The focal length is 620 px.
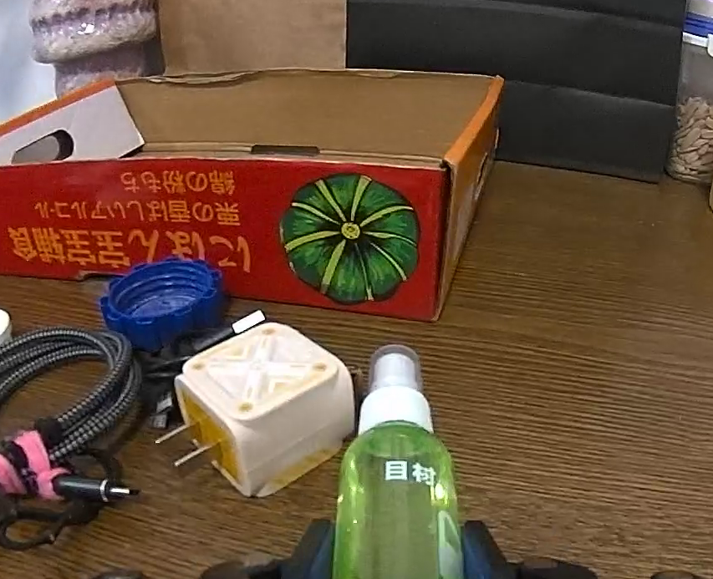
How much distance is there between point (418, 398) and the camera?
7.29 inches

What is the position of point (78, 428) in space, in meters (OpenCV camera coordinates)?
(-0.094, 0.043, 0.190)

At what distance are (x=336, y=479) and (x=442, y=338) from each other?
0.301 ft

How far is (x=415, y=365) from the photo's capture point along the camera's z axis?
0.683 ft

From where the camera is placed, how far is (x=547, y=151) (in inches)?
18.26

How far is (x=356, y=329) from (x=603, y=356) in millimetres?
106

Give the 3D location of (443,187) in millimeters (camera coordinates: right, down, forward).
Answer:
(33, -40, 237)

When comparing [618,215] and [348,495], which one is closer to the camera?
[348,495]

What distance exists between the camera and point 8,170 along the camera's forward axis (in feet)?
0.945

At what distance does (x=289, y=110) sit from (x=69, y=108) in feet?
0.591

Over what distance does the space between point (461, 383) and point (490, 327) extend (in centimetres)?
4.3

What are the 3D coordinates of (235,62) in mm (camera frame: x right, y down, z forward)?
(-114, -215, 548)

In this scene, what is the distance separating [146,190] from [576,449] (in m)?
0.212

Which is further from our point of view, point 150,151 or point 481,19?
point 150,151

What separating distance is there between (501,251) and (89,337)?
0.702 feet

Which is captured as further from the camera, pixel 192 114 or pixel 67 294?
pixel 192 114

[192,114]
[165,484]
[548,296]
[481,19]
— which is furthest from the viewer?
[192,114]

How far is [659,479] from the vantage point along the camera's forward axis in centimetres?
18.5

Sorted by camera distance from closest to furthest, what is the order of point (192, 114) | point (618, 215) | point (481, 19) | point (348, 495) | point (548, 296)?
point (348, 495) < point (548, 296) < point (618, 215) < point (481, 19) < point (192, 114)

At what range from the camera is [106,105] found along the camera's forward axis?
492 millimetres

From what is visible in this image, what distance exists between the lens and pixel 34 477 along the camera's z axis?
0.174 metres

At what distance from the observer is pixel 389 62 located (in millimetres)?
471

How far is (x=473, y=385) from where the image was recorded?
233mm
